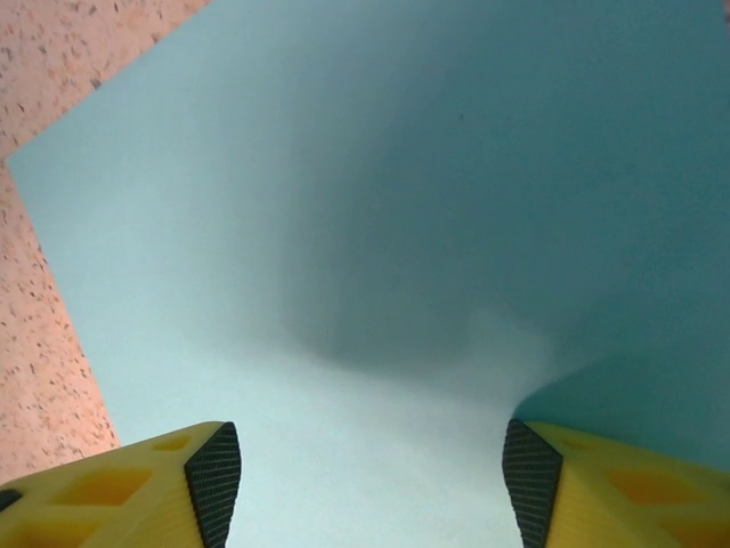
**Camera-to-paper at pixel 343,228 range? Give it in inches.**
I'd say 3.9 in.

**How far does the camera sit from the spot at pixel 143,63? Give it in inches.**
Its depth is about 4.4 in.

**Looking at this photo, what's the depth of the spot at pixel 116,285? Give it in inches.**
5.6 in or so.

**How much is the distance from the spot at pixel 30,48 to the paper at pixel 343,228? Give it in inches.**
That's roughly 4.5 in.

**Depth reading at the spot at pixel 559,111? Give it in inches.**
That's 2.9 in.

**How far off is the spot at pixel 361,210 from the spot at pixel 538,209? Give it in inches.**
Somewhere around 1.4 in.

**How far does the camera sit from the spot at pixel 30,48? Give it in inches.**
Looks like 5.2 in.

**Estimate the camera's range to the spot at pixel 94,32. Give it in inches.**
It's about 4.6 in away.

